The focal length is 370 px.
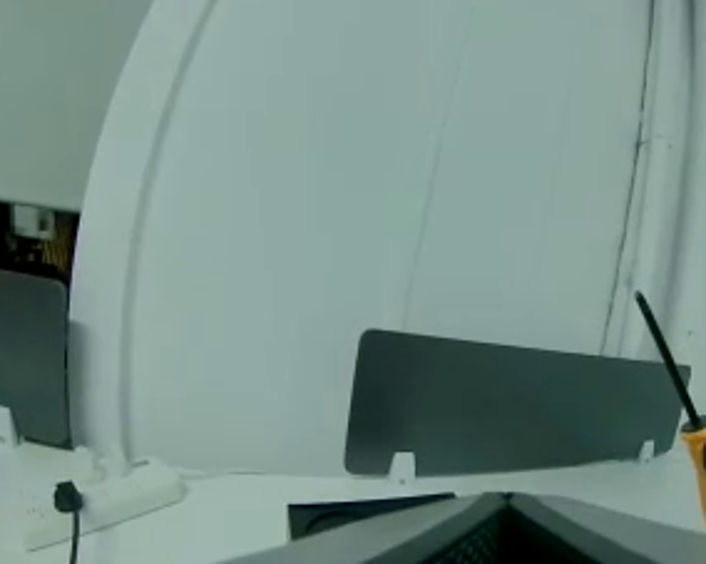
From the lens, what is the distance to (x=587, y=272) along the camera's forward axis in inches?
28.87

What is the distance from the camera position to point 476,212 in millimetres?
697

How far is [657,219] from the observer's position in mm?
662

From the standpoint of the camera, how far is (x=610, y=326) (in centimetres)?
73.6

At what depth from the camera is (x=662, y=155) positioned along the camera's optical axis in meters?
0.667

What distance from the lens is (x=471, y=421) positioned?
588 millimetres

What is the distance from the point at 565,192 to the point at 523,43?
35.3cm

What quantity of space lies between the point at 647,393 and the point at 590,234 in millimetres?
402

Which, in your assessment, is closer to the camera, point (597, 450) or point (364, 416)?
point (364, 416)

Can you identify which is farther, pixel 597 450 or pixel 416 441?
pixel 597 450

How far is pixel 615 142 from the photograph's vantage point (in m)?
0.738

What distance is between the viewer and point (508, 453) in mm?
601

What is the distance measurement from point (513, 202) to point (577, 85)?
1.177 ft

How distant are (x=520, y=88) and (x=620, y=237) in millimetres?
430

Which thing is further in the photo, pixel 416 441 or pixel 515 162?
pixel 515 162

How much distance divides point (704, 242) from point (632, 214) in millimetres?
274

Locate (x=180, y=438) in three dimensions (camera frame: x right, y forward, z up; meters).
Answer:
(-0.309, 0.643, -0.256)

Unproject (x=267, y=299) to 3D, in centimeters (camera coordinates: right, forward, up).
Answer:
(-14.2, 65.6, -2.8)

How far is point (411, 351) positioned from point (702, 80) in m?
1.221

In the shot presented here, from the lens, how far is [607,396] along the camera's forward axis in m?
0.619

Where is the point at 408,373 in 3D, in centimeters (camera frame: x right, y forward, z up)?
(8.1, 57.0, -14.2)
